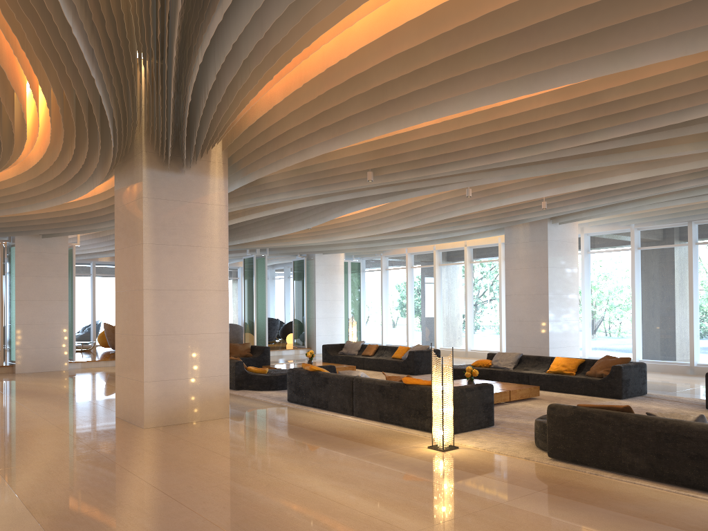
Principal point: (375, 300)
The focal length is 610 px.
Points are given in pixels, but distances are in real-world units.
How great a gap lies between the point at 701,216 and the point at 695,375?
356 centimetres

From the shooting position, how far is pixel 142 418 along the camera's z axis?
831 cm

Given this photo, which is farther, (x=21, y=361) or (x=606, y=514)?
(x=21, y=361)

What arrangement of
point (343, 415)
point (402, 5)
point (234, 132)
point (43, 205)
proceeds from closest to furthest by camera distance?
1. point (402, 5)
2. point (234, 132)
3. point (343, 415)
4. point (43, 205)

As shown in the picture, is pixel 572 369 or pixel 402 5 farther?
pixel 572 369

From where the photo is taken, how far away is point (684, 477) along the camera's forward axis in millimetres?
5261

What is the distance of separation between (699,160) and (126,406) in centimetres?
874

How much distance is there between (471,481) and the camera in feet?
18.4

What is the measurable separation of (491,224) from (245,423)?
7.99 metres

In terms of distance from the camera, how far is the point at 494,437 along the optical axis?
744 cm

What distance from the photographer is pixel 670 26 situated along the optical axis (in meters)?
4.50

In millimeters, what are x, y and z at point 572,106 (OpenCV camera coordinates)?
(2178, -2154, 6781)

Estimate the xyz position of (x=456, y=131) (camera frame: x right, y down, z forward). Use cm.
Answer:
(105, -218, 791)

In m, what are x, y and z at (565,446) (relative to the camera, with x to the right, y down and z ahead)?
(1.91, 1.46, 6.16)

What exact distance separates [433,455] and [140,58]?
522 cm

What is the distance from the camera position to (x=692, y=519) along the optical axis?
15.0 ft

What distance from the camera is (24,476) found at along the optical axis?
5.93 meters

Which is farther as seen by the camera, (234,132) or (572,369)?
(572,369)

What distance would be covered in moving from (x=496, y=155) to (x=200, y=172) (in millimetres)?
4176

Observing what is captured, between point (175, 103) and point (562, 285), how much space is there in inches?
399

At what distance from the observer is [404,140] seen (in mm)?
8311

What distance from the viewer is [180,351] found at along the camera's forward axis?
28.2 ft

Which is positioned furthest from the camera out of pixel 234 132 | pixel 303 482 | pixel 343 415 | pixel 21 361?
pixel 21 361
